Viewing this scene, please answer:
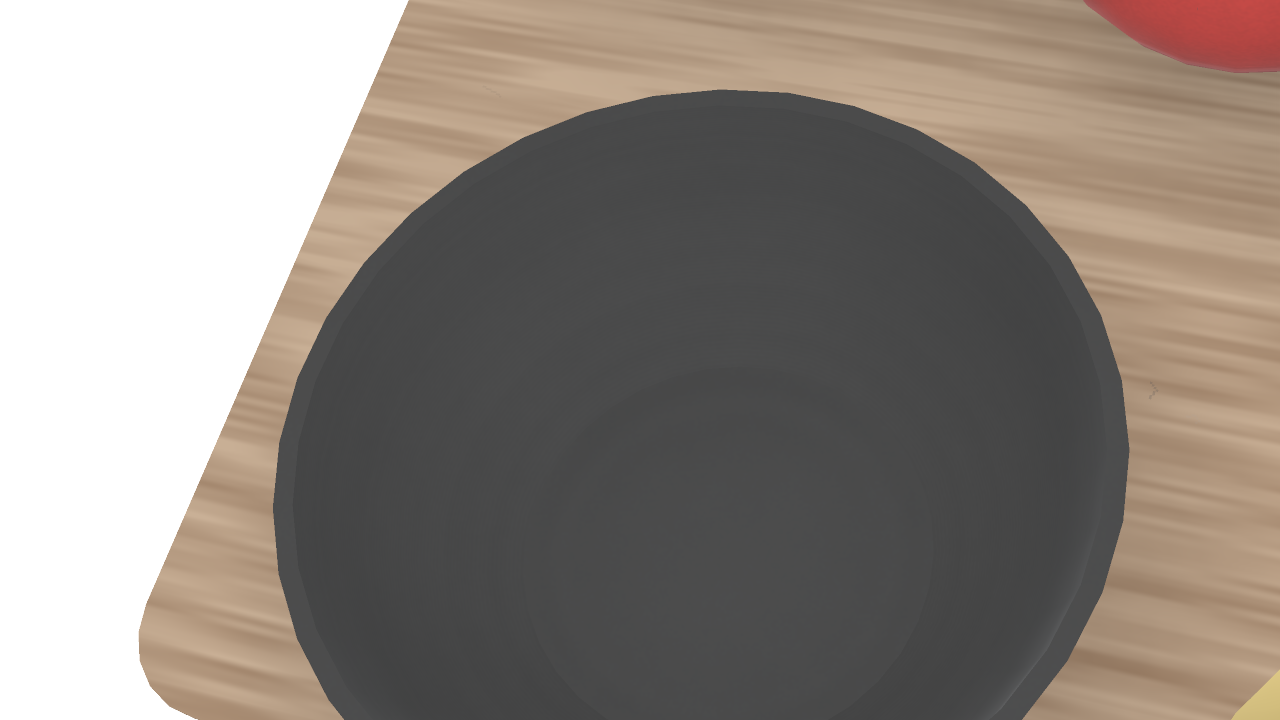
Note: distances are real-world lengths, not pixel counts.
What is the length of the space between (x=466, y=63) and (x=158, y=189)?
3.295 ft

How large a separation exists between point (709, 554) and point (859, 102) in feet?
0.297

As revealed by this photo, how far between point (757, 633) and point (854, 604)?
0.61 inches

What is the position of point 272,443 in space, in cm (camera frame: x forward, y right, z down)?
(36.6, -6.3, 1.4)

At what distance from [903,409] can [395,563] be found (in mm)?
84

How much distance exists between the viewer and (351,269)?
0.380 metres

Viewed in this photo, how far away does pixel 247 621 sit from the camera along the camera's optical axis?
13.81 inches

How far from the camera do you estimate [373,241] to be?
0.382 m

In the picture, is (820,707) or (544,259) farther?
(544,259)

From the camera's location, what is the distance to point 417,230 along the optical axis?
0.330 metres

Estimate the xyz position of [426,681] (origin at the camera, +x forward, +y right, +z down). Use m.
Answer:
(0.316, -0.032, 0.048)

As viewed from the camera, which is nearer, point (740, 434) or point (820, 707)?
point (820, 707)

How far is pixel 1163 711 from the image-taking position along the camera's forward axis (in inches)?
12.47

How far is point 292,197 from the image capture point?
134.0cm

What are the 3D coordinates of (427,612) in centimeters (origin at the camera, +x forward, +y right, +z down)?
(32.7, -3.3, 3.9)

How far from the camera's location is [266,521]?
0.359 metres

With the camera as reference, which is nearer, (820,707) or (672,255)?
(820,707)

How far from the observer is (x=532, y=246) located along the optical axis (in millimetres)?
343

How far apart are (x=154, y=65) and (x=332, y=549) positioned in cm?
115.0

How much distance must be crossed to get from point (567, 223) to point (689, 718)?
3.18 inches

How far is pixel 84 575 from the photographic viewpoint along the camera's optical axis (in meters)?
1.239
